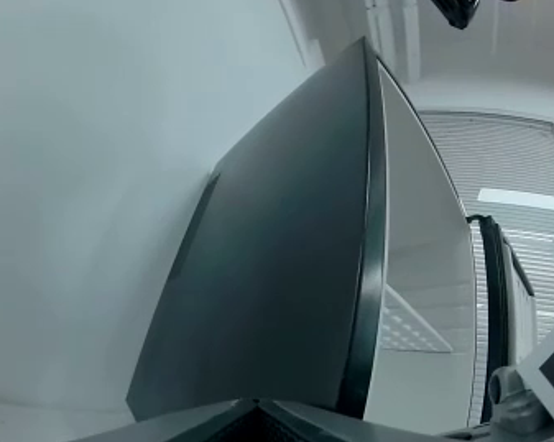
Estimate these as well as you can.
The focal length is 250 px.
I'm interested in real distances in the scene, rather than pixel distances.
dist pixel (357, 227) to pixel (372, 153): 5.8 centimetres
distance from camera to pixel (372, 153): 15.6 centimetres
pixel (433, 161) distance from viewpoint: 35.2 centimetres
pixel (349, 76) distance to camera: 23.4 centimetres
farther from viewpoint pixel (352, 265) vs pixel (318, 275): pixel (318, 275)
